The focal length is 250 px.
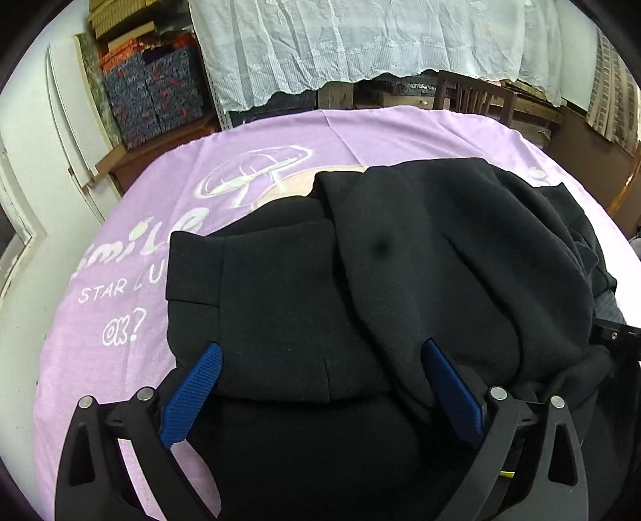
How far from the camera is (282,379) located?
0.350 ft

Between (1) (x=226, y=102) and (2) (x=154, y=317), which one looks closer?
(2) (x=154, y=317)

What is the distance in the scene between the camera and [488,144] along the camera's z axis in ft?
1.09

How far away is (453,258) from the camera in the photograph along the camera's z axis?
0.13 m

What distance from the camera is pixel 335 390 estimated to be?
4.04 inches

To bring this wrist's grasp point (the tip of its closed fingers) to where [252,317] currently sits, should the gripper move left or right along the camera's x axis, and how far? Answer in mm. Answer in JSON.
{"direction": "left", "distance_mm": 38}

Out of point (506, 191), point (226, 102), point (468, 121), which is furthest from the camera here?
point (226, 102)

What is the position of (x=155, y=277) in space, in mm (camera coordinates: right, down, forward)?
(-152, 5, 189)

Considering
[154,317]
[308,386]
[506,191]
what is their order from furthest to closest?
[154,317]
[506,191]
[308,386]

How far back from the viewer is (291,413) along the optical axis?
0.343 feet

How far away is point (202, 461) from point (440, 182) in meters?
0.23

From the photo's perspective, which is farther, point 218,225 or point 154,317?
point 218,225

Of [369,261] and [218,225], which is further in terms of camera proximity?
[218,225]

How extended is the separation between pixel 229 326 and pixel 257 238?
0.198 ft

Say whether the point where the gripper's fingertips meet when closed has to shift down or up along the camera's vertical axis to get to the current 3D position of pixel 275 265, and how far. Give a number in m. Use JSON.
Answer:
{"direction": "up", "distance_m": 0.039}

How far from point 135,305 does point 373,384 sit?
20.2 cm

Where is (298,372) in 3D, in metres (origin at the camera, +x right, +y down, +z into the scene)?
(-0.011, 0.047, 0.108)

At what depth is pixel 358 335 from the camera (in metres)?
0.12

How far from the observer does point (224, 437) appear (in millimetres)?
97

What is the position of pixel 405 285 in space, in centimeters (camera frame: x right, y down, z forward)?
(4.1, 0.7, 11.5)

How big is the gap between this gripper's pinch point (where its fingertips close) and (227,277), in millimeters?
67

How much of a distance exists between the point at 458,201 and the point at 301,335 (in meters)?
0.13

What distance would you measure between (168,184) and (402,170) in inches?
13.64

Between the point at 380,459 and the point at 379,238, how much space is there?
111 mm

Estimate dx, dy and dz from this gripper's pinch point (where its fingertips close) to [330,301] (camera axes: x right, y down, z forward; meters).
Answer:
(0.005, -0.019, 0.002)

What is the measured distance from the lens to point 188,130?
84.8cm

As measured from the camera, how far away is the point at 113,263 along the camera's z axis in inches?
8.39
